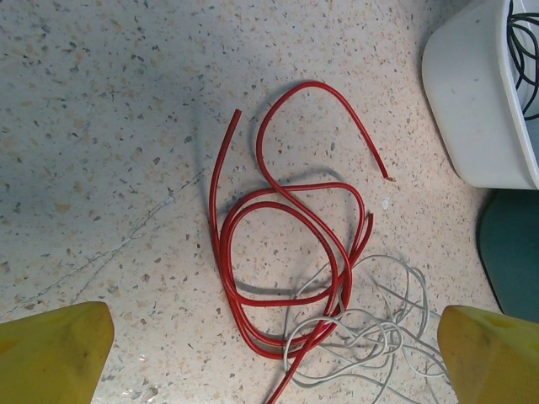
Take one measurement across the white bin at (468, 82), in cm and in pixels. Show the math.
Physical size ≈ 6.0 cm
Opposite edges: (433, 112), (516, 92)
Apparent size = sqrt((516 - 433)^2 + (112 - 92)^2) = 85 px
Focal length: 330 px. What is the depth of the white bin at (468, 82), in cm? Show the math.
Depth = focal length * physical size / apparent size = 330 * 6.0 / 85 = 23.3 cm
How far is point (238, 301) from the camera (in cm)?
17.0
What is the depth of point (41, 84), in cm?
12.8
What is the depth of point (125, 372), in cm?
14.2
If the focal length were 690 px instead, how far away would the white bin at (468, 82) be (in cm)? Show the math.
Depth = focal length * physical size / apparent size = 690 * 6.0 / 85 = 48.7 cm
